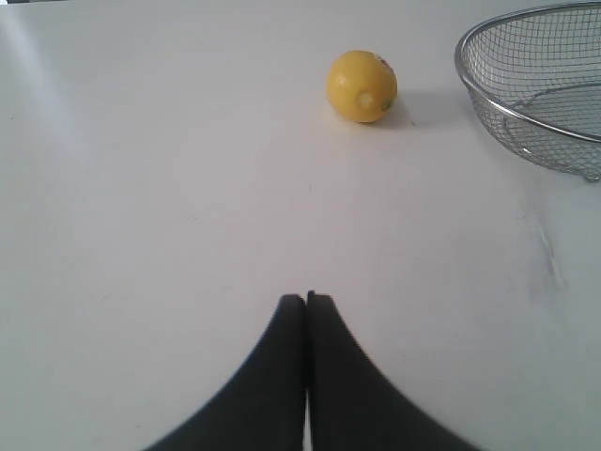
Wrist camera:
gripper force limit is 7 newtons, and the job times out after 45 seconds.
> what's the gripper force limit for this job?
7 newtons
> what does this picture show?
it shows a light-coloured table with a yellow fruit and a wire mesh basket on it, viewed from above a dark gripper.
> Depth of the lemon at x=362, y=85 from the viewer? I need it in metres.
0.362
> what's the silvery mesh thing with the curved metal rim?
it's a wire mesh basket, only partly in view.
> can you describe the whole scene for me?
a pale, mostly empty tabletop is seen from a gripper camera, with the dark gripper tips pointing up from the bottom edge. a rounded yellow fruit that looks like a lemon sits near the top, and part of a wire mesh basket shows in the upper right corner.
